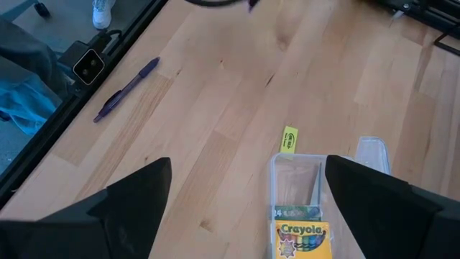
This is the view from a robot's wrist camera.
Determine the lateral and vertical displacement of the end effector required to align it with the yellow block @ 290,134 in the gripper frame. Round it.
right: 9 cm / down: 8 cm
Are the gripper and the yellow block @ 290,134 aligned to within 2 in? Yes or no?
no
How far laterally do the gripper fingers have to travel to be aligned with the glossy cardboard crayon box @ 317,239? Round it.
right: 10 cm
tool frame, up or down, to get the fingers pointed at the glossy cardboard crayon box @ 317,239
down
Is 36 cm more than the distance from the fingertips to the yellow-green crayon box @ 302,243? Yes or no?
yes
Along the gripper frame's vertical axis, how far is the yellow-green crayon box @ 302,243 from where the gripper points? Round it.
down: 18 cm
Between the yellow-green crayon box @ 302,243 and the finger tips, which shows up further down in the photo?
the yellow-green crayon box @ 302,243
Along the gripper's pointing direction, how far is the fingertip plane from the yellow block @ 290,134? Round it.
approximately 25 cm
